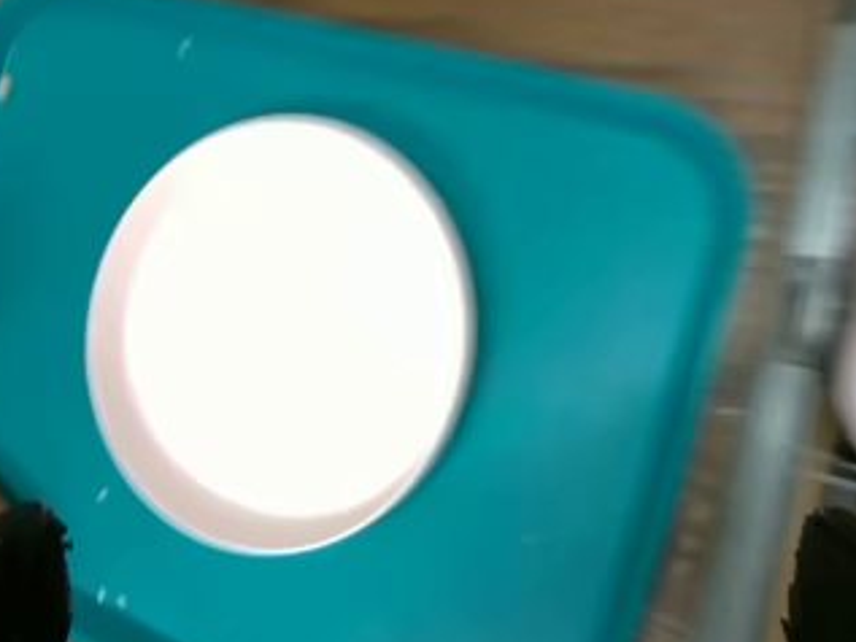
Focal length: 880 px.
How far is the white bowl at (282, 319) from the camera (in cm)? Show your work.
Physical size ≈ 19.0 cm
Edge pixels: (280, 117), (280, 551)
Size in pixels = 551 - 117 = 434 px
Distance = focal length × physical size / size in pixels = 880 × 19.0 / 434 = 38.5 cm
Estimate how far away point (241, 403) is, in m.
0.396
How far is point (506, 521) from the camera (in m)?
0.349
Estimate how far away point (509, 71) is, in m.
0.367
